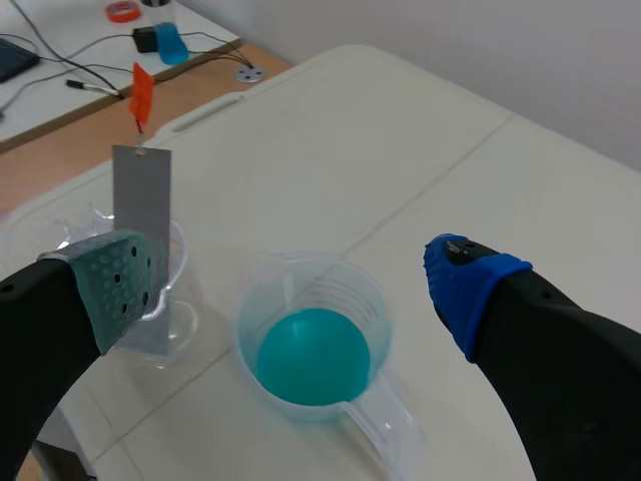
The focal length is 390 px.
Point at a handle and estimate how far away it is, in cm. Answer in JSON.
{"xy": [379, 411], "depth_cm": 27.5}
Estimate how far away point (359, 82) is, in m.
0.52
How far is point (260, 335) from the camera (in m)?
0.31
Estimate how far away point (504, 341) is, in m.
0.09
